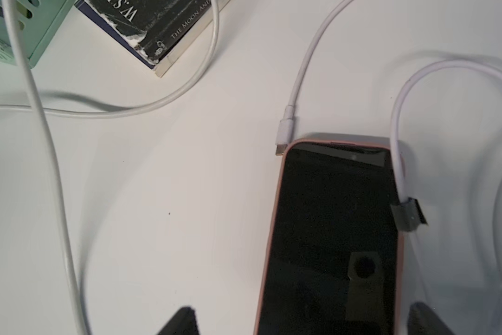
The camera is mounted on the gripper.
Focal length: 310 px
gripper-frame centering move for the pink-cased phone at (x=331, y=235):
Right by 0.8 inches, then down by 1.5 inches.
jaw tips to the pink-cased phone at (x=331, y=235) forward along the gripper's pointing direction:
2.9 inches.
